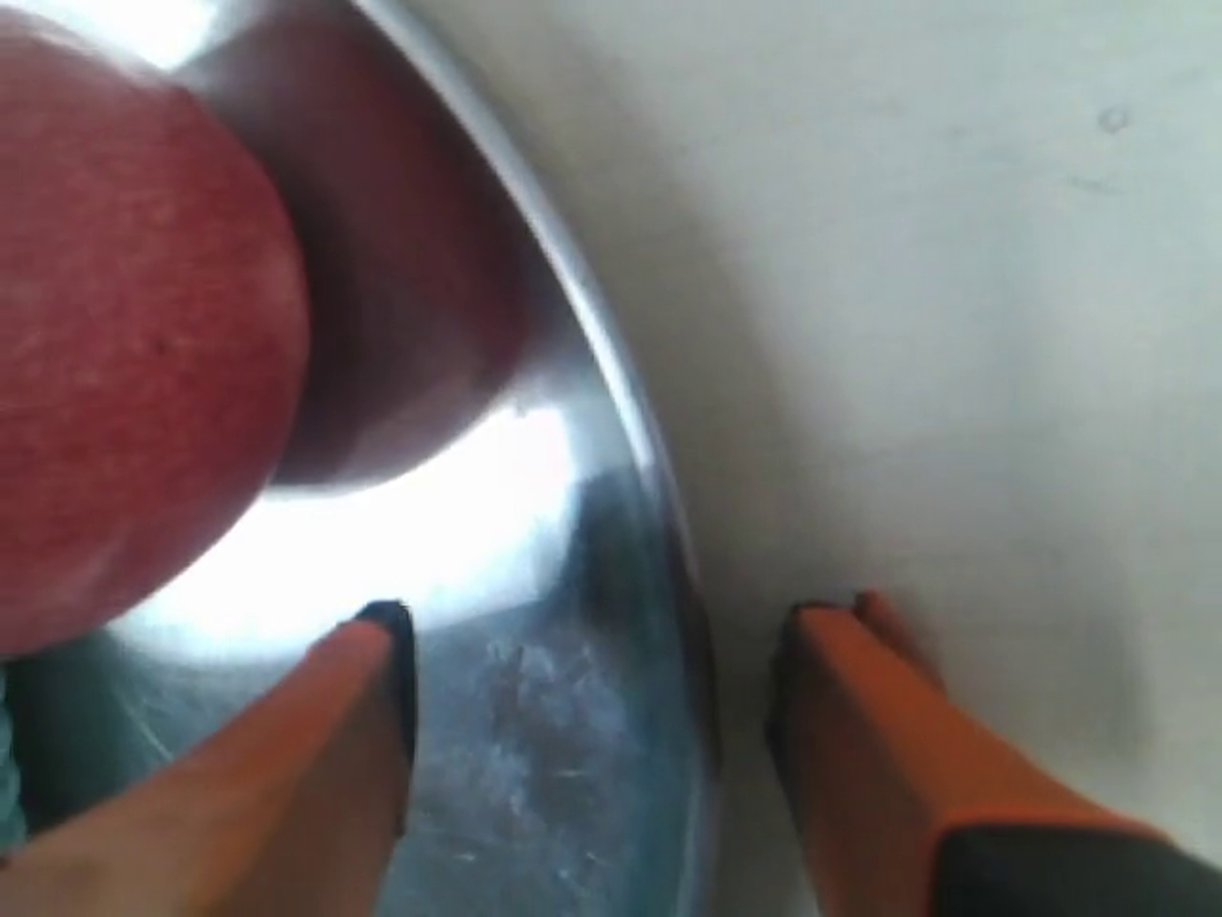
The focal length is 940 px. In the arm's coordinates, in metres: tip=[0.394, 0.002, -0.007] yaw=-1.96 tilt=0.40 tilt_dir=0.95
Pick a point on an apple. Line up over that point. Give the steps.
Apple: at (113, 325)
Going straight down, the gripper lands at: (618, 651)
Error right in the picture ≈ -0.045 m
Error up in the picture ≈ 0.044 m
Picture right, in the arm's axes = (cos(yaw), sin(yaw)) = (cos(-1.96), sin(-1.96)) = (-0.379, -0.925)
Picture up, in the arm's axes = (-sin(yaw), cos(yaw)) = (0.925, -0.379)
Move = error right × picture right + error up × picture up = -0.045 × (-0.379, -0.925) + 0.044 × (0.925, -0.379) = (0.058, 0.025) m
Goal = tip + move = (0.394, 0.002) + (0.058, 0.025) = (0.452, 0.027) m
Length of the move = √(0.058² + 0.025²) = 0.063 m
Lined up before the move (within 0.02 m)? 0.063 ≥ 0.02, so no
